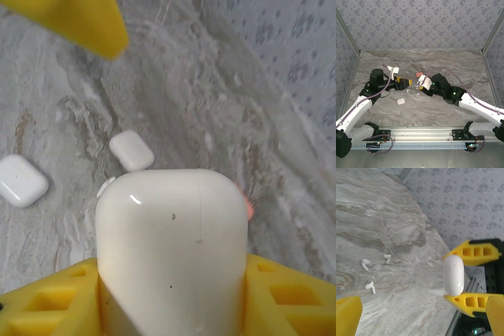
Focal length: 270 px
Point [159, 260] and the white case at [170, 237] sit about 7mm from each other.
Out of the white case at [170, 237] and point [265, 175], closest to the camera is the white case at [170, 237].
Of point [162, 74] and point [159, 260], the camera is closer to point [159, 260].
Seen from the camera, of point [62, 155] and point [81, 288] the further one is point [62, 155].
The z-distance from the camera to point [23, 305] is 63mm.
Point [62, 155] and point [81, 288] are 296mm apart.
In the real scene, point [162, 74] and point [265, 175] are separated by 241mm, point to point.
